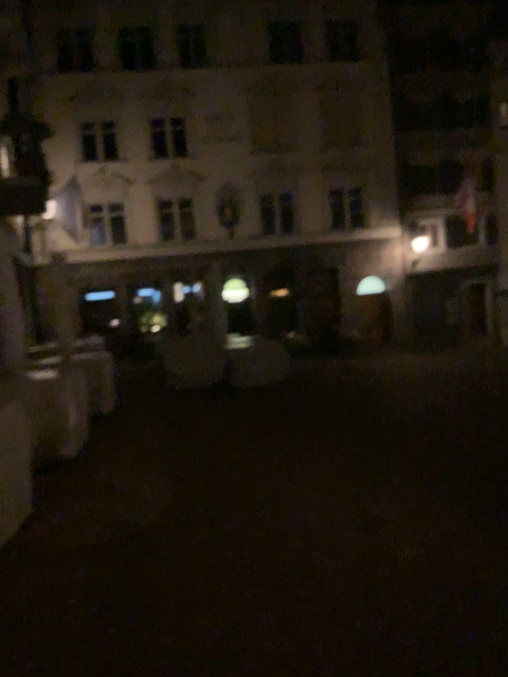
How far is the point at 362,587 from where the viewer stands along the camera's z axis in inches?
125

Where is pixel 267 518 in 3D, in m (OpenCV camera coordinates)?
(0.10, 1.37, 4.18)

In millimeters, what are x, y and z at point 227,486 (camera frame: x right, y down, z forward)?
(-215, 1320, 4867)

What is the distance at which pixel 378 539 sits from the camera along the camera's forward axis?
3.85 m

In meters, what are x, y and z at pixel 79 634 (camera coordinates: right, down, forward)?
(-0.83, 1.45, 2.73)

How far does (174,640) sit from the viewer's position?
8.77 feet

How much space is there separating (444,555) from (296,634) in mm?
1355

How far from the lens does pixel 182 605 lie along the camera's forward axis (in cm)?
298

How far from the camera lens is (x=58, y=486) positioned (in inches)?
195

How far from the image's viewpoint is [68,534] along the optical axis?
394cm

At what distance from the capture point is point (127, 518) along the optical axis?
4.19 meters

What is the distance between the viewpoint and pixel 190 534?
389cm

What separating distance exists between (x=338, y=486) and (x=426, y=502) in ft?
2.39

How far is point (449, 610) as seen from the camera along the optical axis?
9.64 ft
